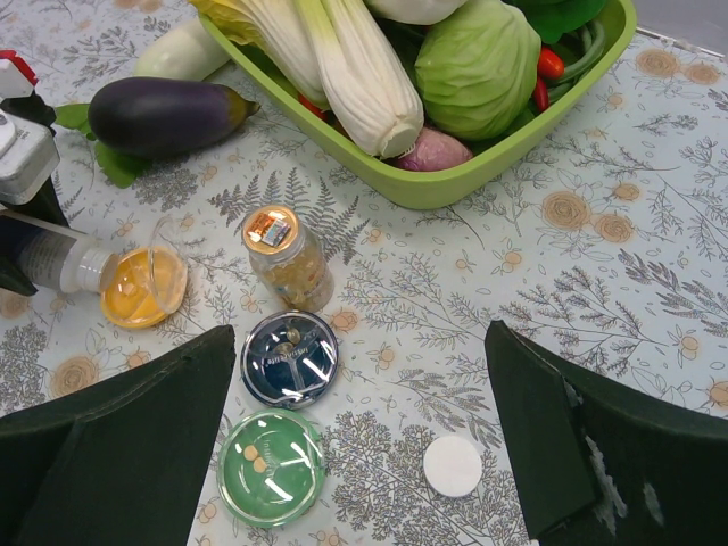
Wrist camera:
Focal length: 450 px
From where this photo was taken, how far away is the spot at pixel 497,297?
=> Maybe 13.9 inches.
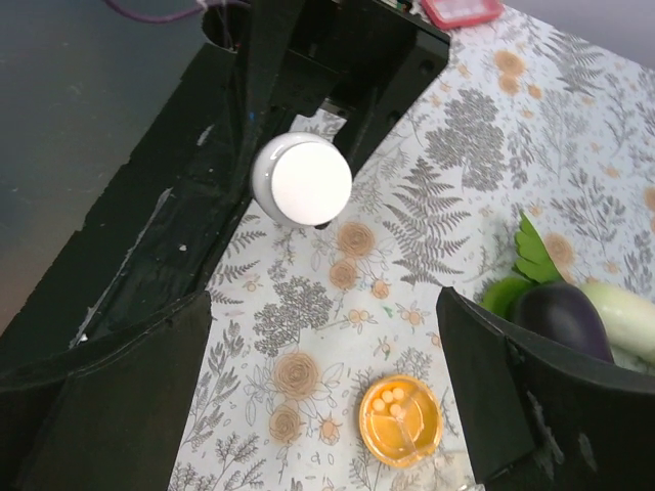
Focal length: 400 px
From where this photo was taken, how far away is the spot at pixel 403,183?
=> Maybe 17.8 inches.
